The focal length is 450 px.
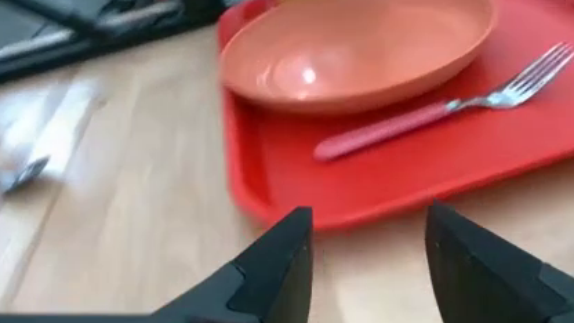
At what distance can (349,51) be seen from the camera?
42.9cm

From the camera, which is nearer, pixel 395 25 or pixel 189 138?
pixel 189 138

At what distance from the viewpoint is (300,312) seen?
0.280 ft

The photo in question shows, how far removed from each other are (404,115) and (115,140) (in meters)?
0.258

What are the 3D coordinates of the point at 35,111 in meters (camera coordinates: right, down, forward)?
(-0.277, -0.056, 0.515)

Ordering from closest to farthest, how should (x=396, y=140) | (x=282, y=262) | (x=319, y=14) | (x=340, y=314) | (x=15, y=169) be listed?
1. (x=282, y=262)
2. (x=340, y=314)
3. (x=396, y=140)
4. (x=15, y=169)
5. (x=319, y=14)

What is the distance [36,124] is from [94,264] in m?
0.258

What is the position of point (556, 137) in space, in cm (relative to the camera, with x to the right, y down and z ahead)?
(17.0, -1.5, 26.7)

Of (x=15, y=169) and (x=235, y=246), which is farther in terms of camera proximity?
(x=15, y=169)

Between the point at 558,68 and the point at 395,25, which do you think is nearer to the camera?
the point at 558,68

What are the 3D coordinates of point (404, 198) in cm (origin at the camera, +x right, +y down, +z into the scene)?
(6.4, 2.0, 23.7)

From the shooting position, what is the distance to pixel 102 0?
2465 millimetres

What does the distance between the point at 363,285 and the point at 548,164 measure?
122 millimetres

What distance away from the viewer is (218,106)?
415 millimetres

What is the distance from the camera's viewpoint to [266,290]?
6.6cm

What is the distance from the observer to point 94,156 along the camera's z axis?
1.308 ft

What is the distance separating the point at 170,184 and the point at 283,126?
0.316ft

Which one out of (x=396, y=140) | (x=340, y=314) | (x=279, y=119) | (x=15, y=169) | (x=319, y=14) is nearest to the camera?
(x=340, y=314)

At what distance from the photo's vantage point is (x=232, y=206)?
11.83 inches

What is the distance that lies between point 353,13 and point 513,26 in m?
0.168

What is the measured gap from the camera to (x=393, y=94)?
0.309 meters

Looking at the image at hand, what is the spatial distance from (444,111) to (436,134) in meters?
0.019

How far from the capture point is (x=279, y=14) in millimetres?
479
